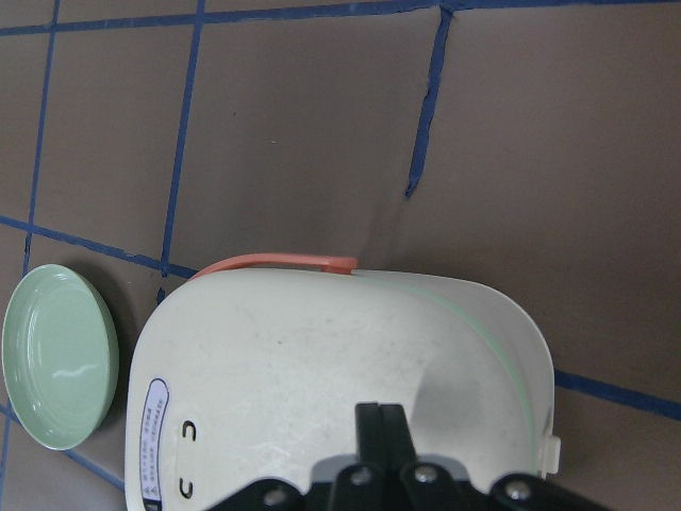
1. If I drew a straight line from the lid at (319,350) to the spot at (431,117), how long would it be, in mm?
229
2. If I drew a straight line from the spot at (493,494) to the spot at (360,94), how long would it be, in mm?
329
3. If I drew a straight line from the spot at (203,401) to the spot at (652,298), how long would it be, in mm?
257
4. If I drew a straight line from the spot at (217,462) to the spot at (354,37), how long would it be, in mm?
319
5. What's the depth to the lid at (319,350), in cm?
18.3
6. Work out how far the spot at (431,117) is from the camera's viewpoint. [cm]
35.5
